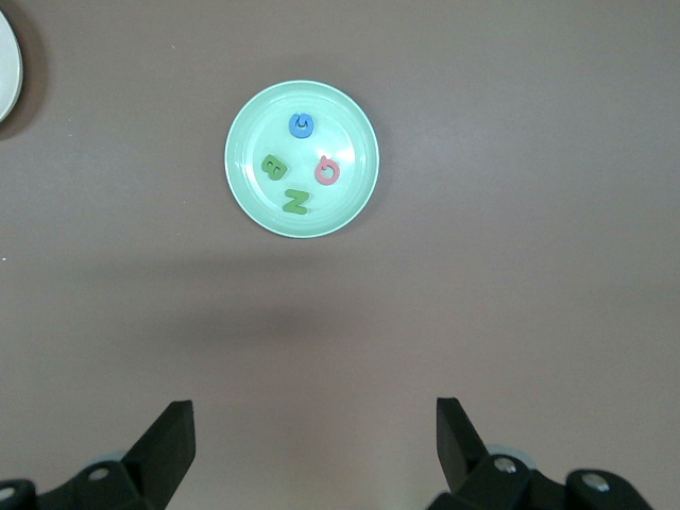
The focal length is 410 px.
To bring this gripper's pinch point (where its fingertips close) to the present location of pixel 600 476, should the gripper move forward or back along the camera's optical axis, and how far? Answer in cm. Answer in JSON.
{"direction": "back", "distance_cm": 6.9}

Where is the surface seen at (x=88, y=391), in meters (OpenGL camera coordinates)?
(-0.376, -0.200, -0.603)

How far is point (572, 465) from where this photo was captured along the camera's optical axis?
606 millimetres

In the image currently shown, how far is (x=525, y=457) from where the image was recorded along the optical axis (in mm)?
605

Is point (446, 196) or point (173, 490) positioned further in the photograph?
point (446, 196)

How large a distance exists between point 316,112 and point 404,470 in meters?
0.53

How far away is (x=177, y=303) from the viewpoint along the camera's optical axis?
581mm

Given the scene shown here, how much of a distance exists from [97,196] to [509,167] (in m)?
0.56

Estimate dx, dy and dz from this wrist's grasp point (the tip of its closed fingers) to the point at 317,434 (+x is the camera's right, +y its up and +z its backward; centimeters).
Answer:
(-2.7, -20.3, -44.2)

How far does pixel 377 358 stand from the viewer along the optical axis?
1.927 feet

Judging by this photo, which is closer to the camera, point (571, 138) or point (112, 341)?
point (571, 138)

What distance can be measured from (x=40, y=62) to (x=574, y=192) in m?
0.73

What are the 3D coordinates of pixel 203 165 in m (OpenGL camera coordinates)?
(-0.187, 0.123, -0.552)

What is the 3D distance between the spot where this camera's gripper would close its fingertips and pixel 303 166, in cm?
42.5

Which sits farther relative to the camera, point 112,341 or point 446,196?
point 112,341

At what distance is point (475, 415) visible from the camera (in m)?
0.60

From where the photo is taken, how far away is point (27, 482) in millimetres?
101

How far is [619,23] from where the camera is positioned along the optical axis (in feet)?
1.69

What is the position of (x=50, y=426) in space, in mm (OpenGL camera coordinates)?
(-439, -256, -612)

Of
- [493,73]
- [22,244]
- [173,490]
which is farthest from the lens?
[22,244]

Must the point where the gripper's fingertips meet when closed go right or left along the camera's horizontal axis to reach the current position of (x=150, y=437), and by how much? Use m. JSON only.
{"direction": "left", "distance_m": 0.046}

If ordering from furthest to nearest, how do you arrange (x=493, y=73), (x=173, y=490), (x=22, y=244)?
(x=22, y=244)
(x=493, y=73)
(x=173, y=490)

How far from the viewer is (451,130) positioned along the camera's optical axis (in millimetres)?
539

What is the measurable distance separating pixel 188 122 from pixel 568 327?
0.59m

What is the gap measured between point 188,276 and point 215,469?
297mm

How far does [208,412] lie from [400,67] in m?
0.55

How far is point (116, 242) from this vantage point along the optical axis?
0.57m
